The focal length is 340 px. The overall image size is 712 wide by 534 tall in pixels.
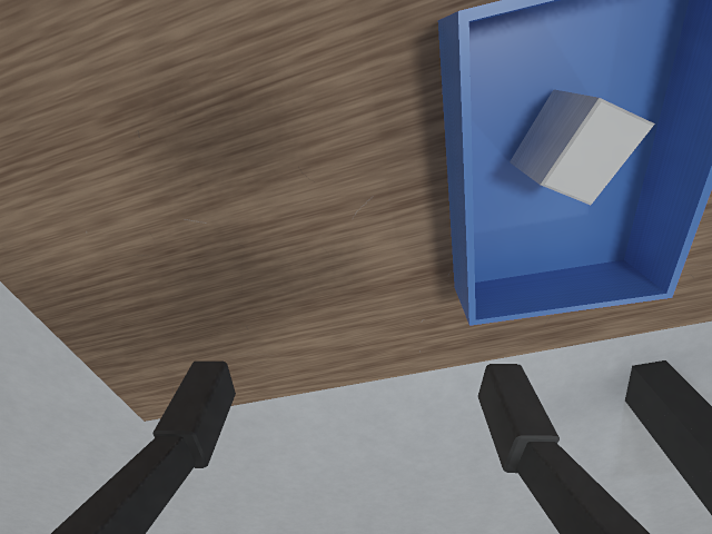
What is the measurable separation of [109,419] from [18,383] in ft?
1.561

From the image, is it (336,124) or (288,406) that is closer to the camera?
(336,124)

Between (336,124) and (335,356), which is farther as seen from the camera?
(335,356)

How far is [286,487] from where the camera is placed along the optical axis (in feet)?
7.574

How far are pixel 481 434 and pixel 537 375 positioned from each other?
1.764 feet

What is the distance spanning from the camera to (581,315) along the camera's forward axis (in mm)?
287

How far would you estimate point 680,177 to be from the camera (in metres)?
0.194

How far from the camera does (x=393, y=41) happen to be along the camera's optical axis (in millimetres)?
186

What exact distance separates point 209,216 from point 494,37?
0.211 m

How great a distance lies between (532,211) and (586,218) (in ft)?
0.130

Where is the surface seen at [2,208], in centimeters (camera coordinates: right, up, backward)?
(-25.6, 4.2, -24.4)

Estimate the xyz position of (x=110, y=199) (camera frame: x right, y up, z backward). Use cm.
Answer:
(-17.4, 4.8, -23.9)

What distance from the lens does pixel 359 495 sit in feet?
7.708

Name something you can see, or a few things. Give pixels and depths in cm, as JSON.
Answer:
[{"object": "block", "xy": [579, 144], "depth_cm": 16.6}, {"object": "tray", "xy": [543, 226], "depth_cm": 24.1}]

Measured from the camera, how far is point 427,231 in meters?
0.248

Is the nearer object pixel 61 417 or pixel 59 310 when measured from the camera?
pixel 59 310

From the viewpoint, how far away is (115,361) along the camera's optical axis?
0.328 m

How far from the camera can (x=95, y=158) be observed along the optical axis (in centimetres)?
22.3
